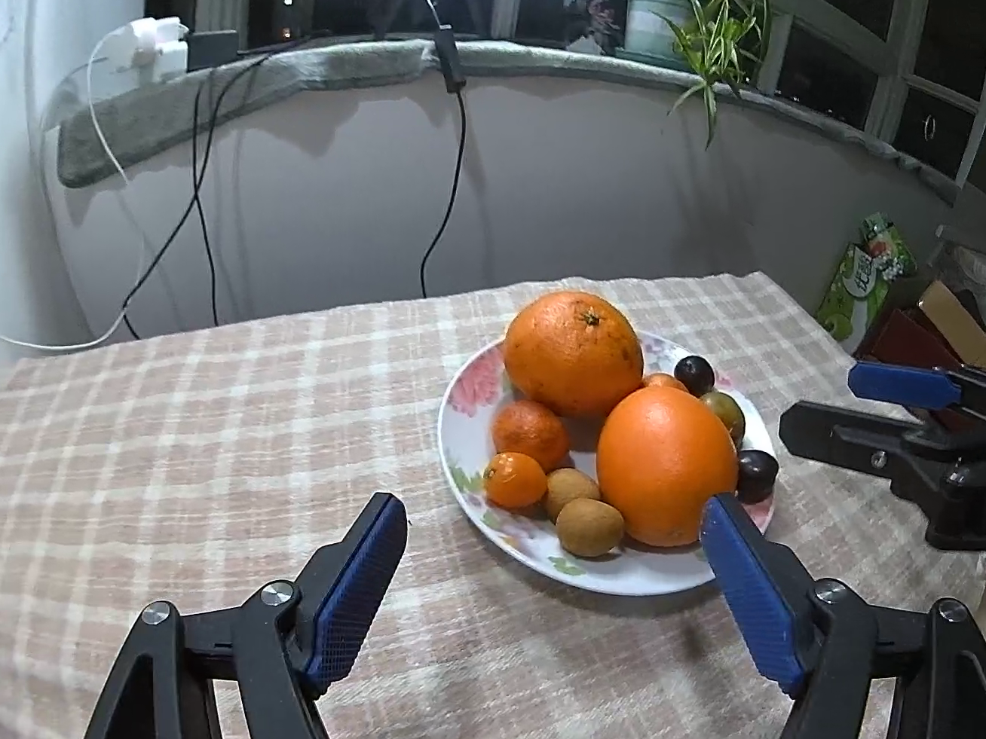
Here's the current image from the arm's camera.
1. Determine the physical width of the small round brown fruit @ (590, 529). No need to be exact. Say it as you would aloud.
three centimetres
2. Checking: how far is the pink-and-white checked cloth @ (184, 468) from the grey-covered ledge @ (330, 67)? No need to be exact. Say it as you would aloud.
thirty-five centimetres
